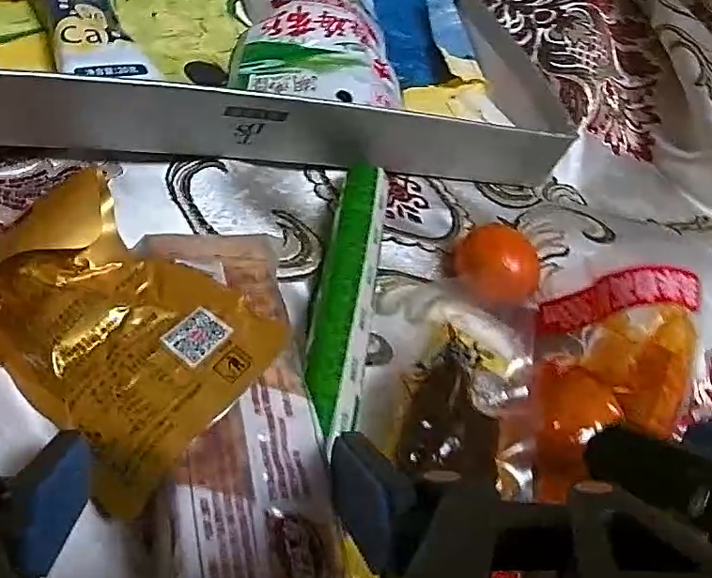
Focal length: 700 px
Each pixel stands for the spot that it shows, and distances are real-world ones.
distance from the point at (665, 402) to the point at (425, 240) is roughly 115mm
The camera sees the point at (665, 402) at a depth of 198mm.
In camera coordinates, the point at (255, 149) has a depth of 258mm.
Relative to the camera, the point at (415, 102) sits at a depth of 342mm.
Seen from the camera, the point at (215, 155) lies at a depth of 256mm.
